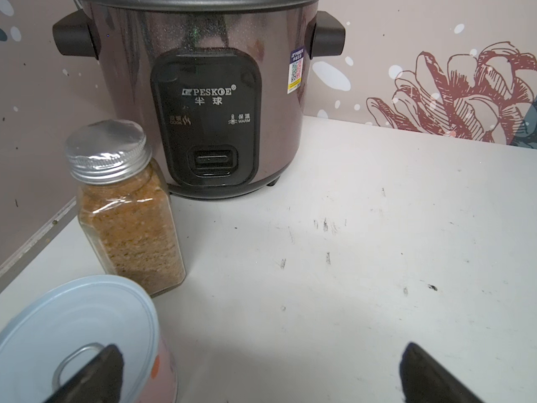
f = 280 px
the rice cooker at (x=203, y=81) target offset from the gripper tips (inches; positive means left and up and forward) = (1.4, 2.7, 5.2)
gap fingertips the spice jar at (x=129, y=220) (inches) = 4.2
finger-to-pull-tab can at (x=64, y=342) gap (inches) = 3.7
